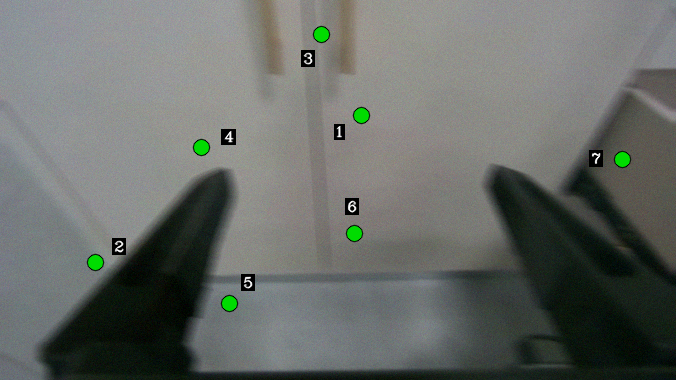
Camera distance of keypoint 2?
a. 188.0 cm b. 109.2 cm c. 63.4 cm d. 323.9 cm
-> c
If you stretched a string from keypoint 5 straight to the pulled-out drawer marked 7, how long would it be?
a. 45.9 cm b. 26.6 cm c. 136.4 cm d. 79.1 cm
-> d
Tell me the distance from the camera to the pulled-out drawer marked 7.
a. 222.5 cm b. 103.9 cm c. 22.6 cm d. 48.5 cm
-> d
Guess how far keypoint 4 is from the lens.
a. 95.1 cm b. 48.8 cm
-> b
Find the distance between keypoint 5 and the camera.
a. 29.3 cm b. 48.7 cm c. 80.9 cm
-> c
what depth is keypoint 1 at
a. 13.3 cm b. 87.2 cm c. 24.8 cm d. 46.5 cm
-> d
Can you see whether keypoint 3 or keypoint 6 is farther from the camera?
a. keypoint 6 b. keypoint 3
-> a
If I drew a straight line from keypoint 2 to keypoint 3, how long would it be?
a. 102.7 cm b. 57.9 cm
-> b
